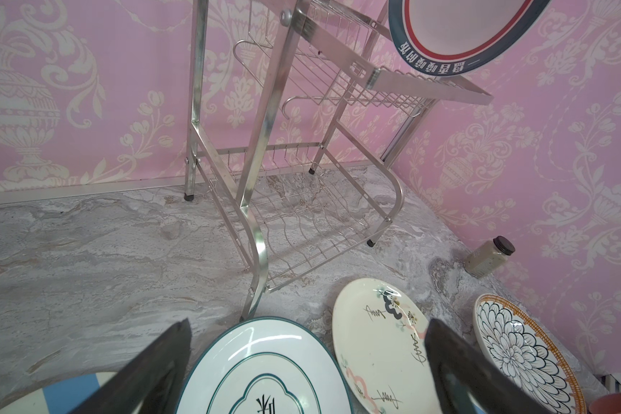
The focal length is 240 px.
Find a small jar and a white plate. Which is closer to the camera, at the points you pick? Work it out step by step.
Small jar: pixel (486, 258), depth ≈ 56.8 cm
White plate: pixel (266, 369), depth ≈ 30.1 cm
Comparison: 30.1 < 56.8
Answer: white plate
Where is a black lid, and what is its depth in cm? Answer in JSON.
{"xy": [503, 244], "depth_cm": 55.1}
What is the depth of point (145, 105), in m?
0.369
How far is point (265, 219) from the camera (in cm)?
47.3
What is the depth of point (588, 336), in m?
0.570
